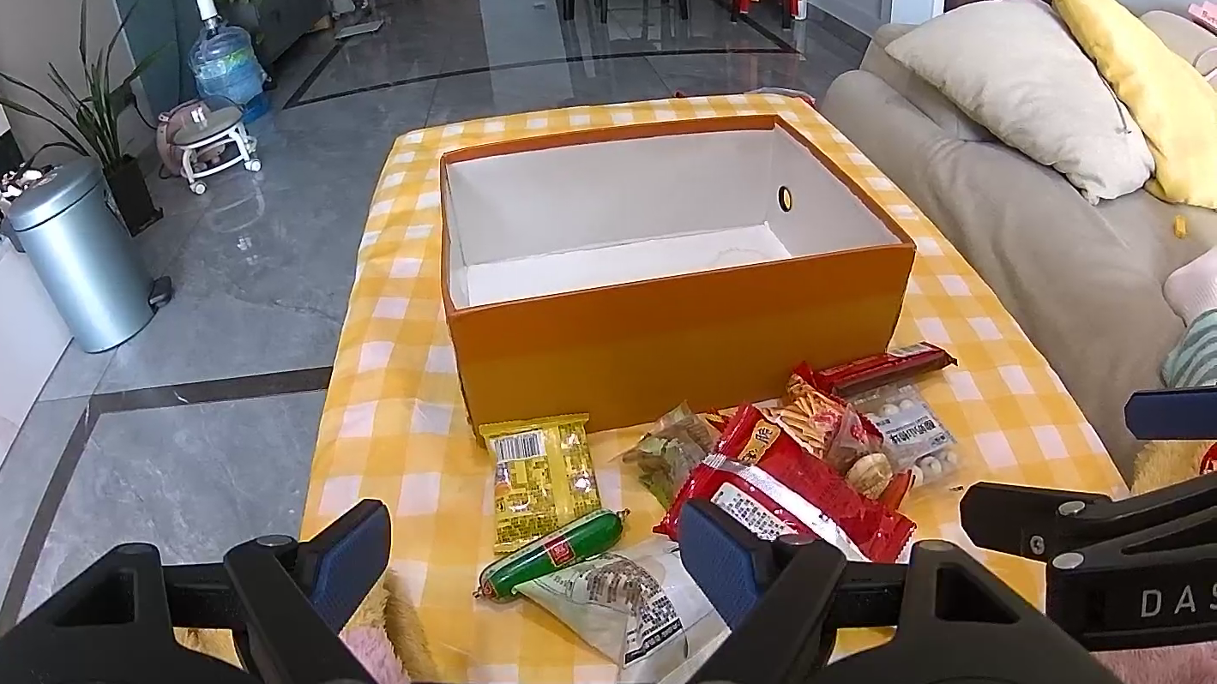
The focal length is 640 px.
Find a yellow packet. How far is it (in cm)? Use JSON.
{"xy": [542, 465], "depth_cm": 37.9}
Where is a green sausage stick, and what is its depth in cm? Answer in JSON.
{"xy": [585, 537], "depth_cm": 33.5}
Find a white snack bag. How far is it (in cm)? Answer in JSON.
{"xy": [633, 600], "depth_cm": 27.0}
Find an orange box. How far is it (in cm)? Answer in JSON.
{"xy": [585, 225], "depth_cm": 54.6}
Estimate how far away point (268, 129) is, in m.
2.10
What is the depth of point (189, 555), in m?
0.83
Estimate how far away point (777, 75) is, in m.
2.03
